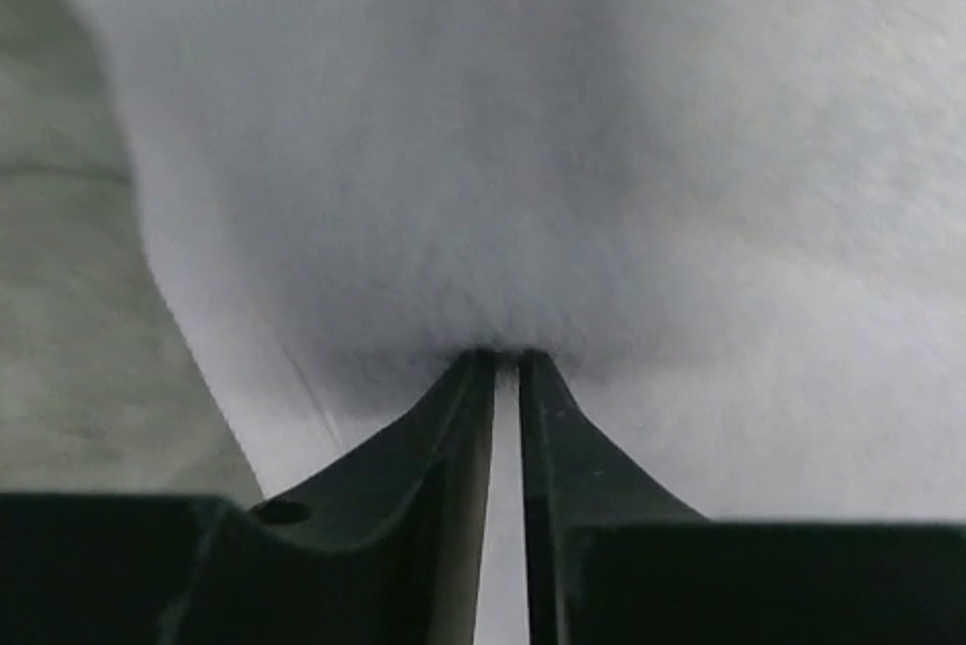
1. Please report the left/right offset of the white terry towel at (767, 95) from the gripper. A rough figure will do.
The off-center distance of the white terry towel at (767, 95) from the gripper centerline is 4 cm to the right.
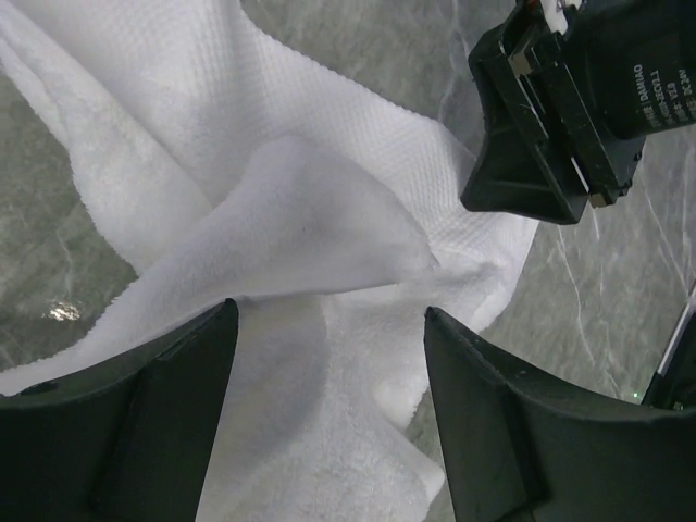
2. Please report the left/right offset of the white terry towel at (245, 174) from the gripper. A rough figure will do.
The off-center distance of the white terry towel at (245, 174) from the gripper centerline is 4 cm to the left.
